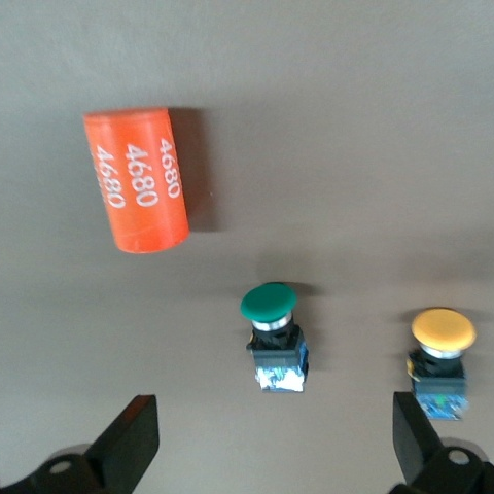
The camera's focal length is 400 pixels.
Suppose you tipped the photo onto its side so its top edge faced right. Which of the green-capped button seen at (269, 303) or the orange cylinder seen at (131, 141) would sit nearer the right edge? the orange cylinder
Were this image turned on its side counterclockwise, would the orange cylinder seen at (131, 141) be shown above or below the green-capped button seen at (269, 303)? below
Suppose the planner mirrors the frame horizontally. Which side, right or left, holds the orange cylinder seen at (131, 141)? right
